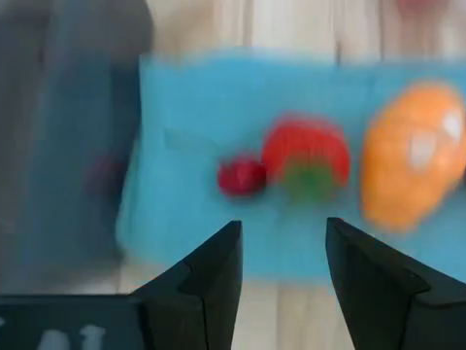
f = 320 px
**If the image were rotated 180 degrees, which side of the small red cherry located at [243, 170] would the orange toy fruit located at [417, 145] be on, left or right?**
Left.

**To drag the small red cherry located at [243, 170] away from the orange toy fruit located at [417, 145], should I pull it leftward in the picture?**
Yes.

